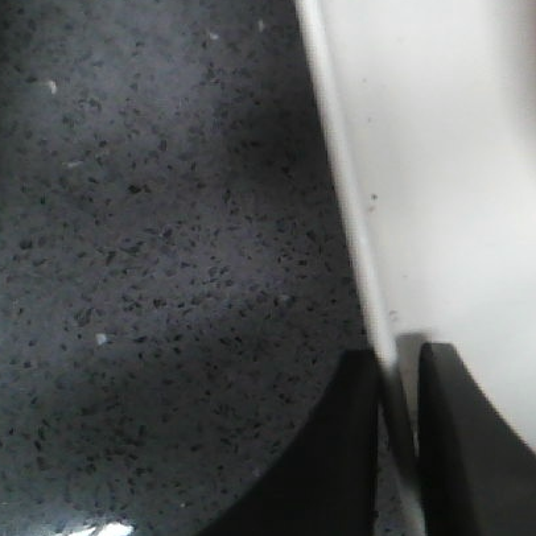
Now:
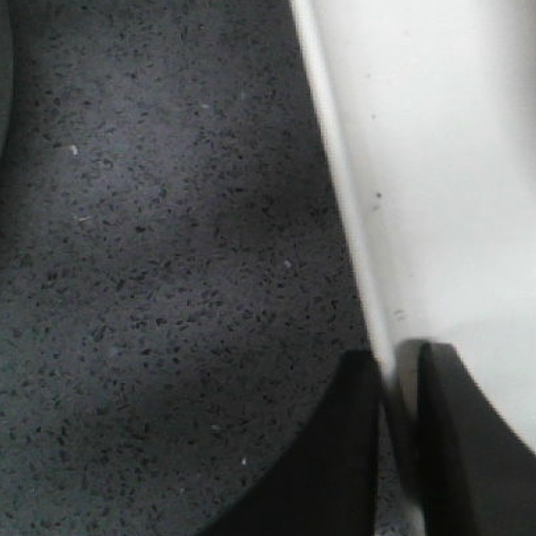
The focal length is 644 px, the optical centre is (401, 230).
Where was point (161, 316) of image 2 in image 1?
[160, 296]
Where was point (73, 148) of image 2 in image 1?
[51, 84]
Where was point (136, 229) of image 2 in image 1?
[129, 188]
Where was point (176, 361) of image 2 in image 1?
[177, 351]
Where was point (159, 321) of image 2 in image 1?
[157, 303]
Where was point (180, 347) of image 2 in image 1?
[181, 335]
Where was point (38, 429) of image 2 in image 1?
[11, 431]
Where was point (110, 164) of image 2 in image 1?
[97, 106]
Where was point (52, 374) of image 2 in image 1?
[27, 365]
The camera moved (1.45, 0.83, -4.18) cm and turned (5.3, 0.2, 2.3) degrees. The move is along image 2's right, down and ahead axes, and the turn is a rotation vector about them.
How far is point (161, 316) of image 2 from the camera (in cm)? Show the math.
Same point in image 1: (160, 296)
Lens distortion: small
Corrected for the turn = (160, 296) rotated by (-5.3, -0.2, -2.3) degrees = (158, 367)
Disparity in y = 367 − 316 = 51 px
Pixels from centre = 367 − 230 = 137 px
Depth = (focal length × move down − pixels from centre × move ahead) / disparity = (644 × 0.83 − 137 × (-4.18)) / 51 = (534.52 − (-572.66)) / 51 = 1107.18 / 51 = 21.7 cm
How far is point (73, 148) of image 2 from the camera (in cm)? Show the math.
Same point in image 1: (51, 84)
Lens distortion: small
Corrected for the turn = (51, 84) rotated by (-5.3, -0.2, -2.3) degrees = (49, 159)
Disparity in x = 49 − 73 = -24 px
Pixels from centre = 49 − 401 = -352 px
Depth = (focal length × move right − pixels from centre × move ahead) / disparity = (644 × 1.45 − (-352) × (-4.18)) / (-24) = (933.8 − 1471.36) / (-24) = -537.56 / (-24) = 22.4 cm
